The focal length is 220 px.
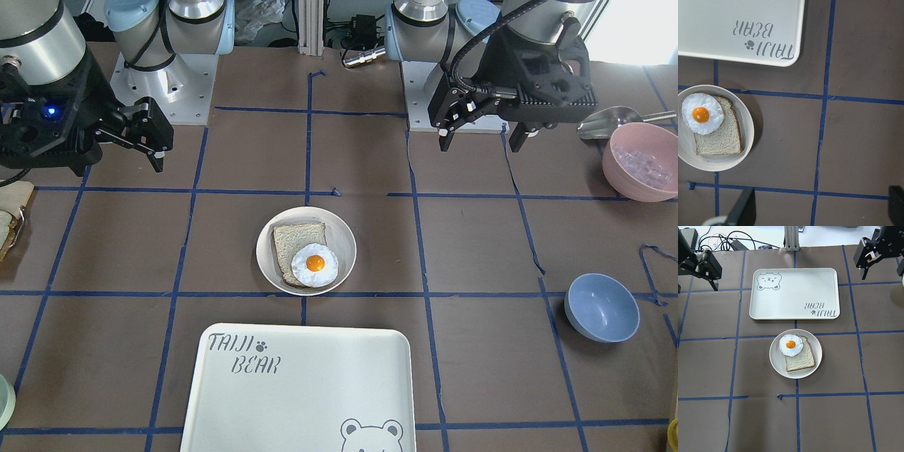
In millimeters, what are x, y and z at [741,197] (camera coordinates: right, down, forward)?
(-30, 51, 134)

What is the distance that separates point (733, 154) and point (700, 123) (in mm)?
103

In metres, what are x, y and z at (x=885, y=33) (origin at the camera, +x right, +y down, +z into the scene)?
(0.199, -0.168, 0.450)

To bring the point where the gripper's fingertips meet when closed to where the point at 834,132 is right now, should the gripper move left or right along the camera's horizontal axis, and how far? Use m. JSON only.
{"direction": "right", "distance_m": 0.078}

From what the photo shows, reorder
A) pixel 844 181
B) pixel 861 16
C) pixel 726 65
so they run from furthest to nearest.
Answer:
pixel 844 181 → pixel 726 65 → pixel 861 16

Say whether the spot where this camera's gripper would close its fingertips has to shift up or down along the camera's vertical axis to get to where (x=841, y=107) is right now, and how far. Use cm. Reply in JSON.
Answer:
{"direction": "up", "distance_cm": 6.9}

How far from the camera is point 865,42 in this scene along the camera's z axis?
1.501 feet

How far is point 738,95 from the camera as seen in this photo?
50.0cm

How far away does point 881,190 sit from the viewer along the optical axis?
0.52 metres

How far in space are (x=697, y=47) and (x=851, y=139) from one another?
15.68 inches

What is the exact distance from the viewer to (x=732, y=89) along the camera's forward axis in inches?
19.65

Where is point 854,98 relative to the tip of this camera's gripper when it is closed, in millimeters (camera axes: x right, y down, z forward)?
(120, -91, 324)

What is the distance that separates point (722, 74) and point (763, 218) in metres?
0.37

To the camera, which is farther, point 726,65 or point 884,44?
point 726,65

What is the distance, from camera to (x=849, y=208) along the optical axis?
0.54m

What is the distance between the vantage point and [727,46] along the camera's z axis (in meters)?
0.48

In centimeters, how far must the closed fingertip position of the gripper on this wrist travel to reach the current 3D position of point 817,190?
40.2

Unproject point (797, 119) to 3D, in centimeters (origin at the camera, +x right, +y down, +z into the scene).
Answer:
(1.5, 1.5, 50.3)

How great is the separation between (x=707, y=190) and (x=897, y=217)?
52.4 centimetres

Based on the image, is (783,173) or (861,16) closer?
(861,16)

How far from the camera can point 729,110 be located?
0.49 m

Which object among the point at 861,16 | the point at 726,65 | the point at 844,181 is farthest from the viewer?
the point at 844,181

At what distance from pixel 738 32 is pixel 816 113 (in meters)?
0.24

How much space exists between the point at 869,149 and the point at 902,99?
0.14 meters

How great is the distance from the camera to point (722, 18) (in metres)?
0.47

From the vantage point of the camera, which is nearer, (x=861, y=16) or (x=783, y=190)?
(x=861, y=16)

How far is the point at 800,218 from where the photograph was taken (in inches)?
21.88
